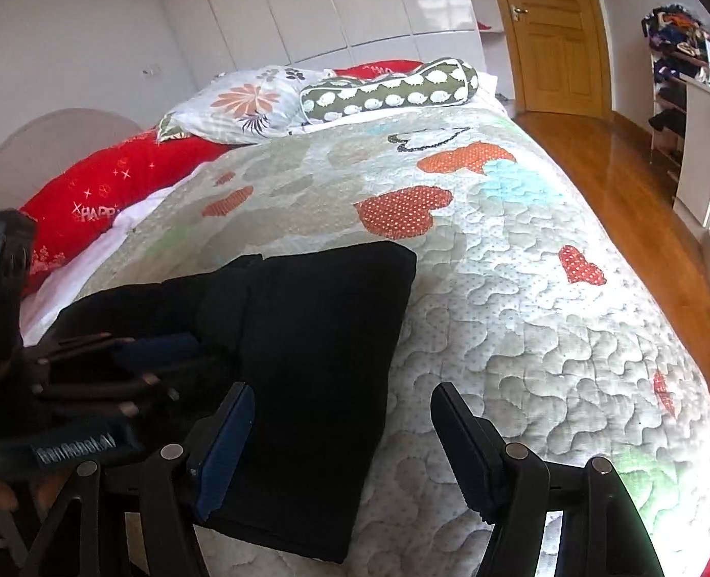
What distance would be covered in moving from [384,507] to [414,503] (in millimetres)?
13

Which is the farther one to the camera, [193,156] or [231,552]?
[193,156]

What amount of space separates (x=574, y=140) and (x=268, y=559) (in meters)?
2.42

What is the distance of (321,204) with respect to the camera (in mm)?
343

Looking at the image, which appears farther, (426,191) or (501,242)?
(426,191)

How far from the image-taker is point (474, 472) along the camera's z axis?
0.234ft

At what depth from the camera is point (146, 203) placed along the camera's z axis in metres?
0.64

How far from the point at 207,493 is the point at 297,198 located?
36.1cm

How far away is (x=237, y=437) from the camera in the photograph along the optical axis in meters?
0.09

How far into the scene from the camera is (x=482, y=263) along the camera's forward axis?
21.2 cm

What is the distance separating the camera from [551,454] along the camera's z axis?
10.8cm

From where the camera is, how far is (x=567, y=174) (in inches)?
50.46

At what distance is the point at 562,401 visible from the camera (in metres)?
0.13

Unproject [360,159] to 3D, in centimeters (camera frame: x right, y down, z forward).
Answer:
(0.9, -17.9, 41.2)

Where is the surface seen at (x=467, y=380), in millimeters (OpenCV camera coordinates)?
(58, 46, 151)

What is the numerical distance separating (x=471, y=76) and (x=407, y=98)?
15.8 cm

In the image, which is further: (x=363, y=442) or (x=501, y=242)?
(x=501, y=242)

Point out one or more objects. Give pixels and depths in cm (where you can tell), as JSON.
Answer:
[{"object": "black pants", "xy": [303, 377]}, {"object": "quilted bed", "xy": [512, 303], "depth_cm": 18.0}]
